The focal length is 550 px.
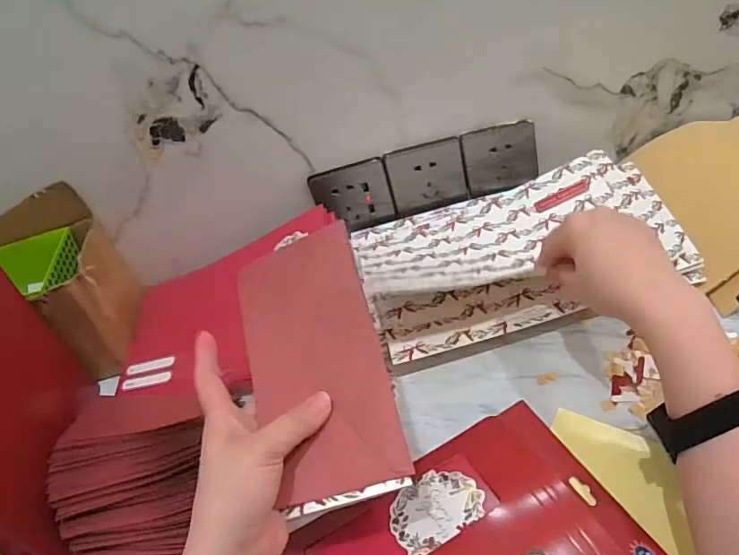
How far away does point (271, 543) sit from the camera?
300 millimetres

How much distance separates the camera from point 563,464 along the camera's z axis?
38.2cm

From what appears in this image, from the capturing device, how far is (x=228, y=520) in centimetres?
28.4

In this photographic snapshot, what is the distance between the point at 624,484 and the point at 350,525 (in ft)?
0.683

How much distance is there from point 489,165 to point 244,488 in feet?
1.471

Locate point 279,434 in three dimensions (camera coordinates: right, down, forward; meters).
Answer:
(-0.055, 0.092, 0.318)

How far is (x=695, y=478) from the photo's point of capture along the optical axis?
0.903ft

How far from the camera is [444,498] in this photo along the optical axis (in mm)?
374

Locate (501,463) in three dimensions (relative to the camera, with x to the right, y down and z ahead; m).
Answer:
(0.097, 0.139, 0.388)

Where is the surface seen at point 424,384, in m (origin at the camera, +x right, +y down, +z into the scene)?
(0.048, 0.093, 0.476)

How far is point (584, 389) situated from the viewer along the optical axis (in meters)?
0.433

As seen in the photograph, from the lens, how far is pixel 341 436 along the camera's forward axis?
13.28 inches

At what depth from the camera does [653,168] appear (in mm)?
566

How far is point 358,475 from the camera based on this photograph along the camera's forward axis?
12.61 inches
